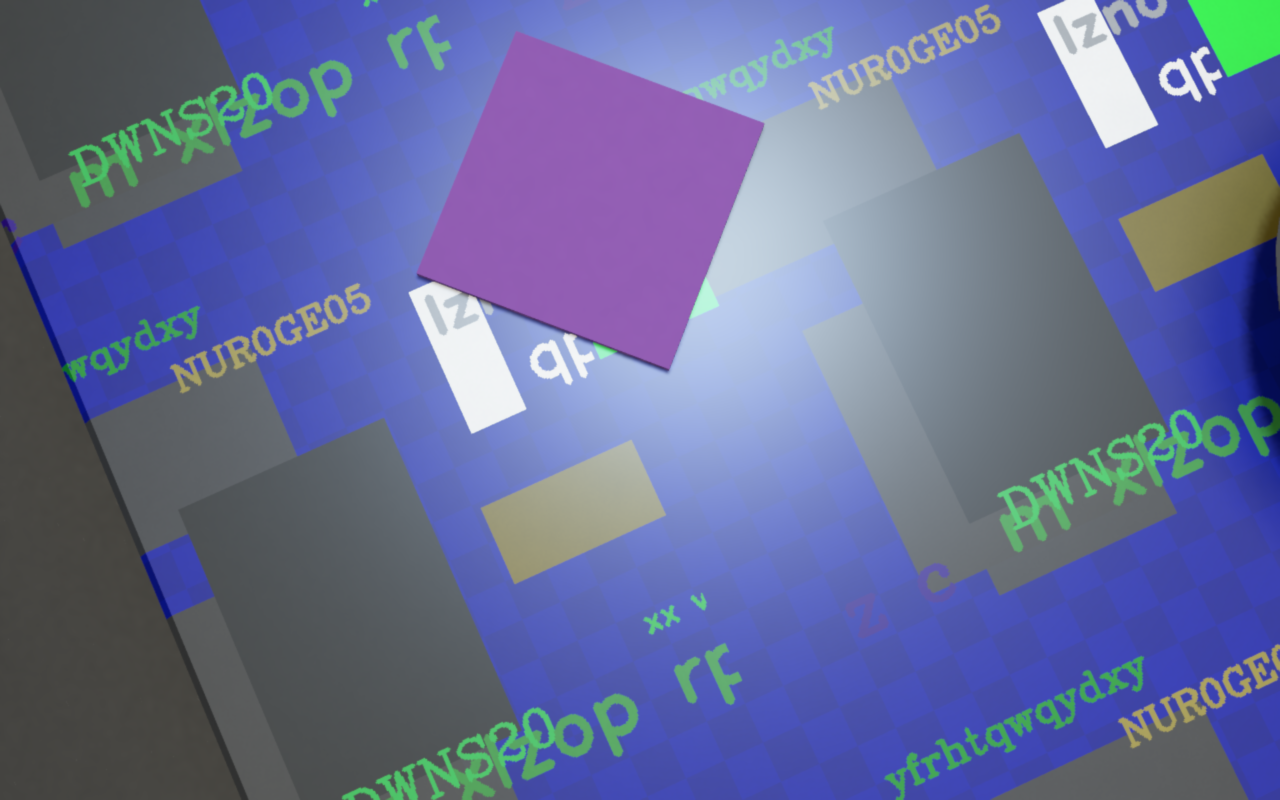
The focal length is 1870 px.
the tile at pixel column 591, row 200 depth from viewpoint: 45 cm
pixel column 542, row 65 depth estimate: 45 cm
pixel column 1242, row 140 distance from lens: 45 cm
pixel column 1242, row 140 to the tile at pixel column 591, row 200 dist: 16 cm
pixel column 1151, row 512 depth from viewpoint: 44 cm
